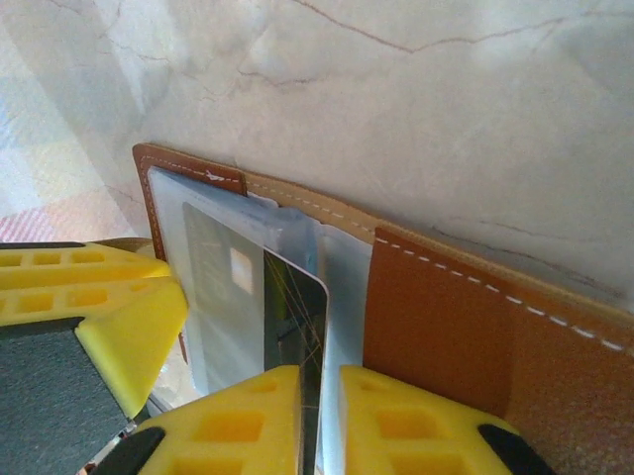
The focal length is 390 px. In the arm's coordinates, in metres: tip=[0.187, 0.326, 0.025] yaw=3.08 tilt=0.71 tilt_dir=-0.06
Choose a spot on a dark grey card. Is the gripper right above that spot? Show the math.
Dark grey card: pixel (294, 323)
Spot straight below the gripper: (323, 380)
Gap right in the image ≈ -0.009 m
Gap up in the image ≈ 0.013 m
Image right, in the arm's axes = (cos(yaw), sin(yaw)) = (cos(3.08), sin(3.08)) = (-0.998, 0.062)
Image up, in the arm's axes = (-sin(yaw), cos(yaw)) = (-0.062, -0.998)
Move = gap right · image right + gap up · image up = -0.009 · (-0.998, 0.062) + 0.013 · (-0.062, -0.998) = (0.008, -0.014) m
New position = tip + move = (0.187, 0.326) + (0.008, -0.014) = (0.195, 0.312) m
Distance to move = √(0.008² + (-0.014)²) = 0.016 m
Lined up (within 0.02 m)? 0.016 < 0.02, so yes
